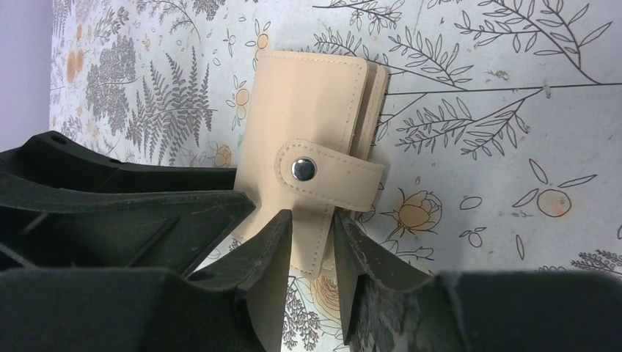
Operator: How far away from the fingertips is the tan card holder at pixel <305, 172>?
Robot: 27 mm
